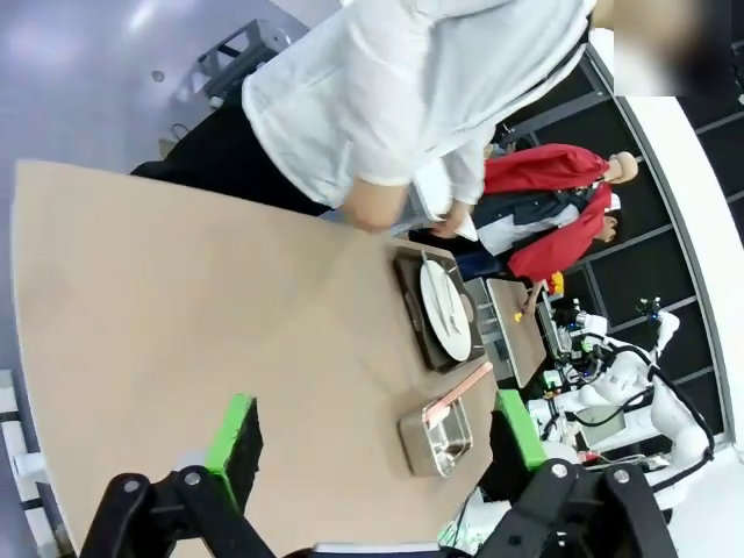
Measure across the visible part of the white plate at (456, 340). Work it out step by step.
True size ≈ 25.1 cm
Edge pixels: (427, 261), (463, 361)
Size in pixels = √((463 − 427)² + (361 − 261)²) = 106 px
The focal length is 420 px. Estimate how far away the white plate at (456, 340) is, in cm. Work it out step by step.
Depth = focal length × true size ÷ size in pixels = 420 × 25.1 ÷ 106 = 99.5 cm
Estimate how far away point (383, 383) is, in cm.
68.2
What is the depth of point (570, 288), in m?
4.131
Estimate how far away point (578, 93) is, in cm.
395.5
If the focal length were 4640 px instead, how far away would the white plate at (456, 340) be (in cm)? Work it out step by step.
Depth = focal length × true size ÷ size in pixels = 4640 × 25.1 ÷ 106 = 1098.7 cm
